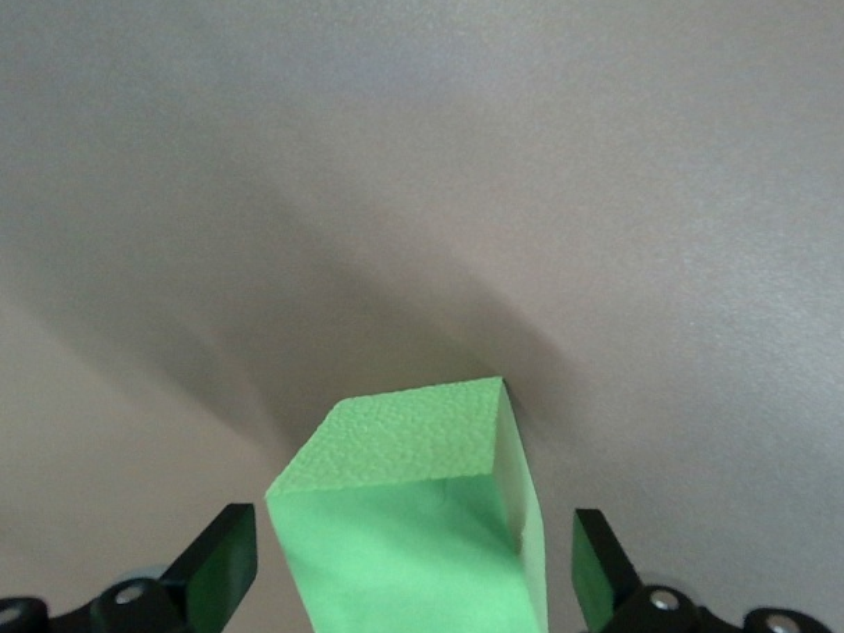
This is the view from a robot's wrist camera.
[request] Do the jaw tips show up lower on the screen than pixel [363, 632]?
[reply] No
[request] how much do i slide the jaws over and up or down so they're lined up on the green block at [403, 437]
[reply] Left 0 centimeters and up 3 centimeters
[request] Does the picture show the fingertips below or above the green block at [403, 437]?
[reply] Below
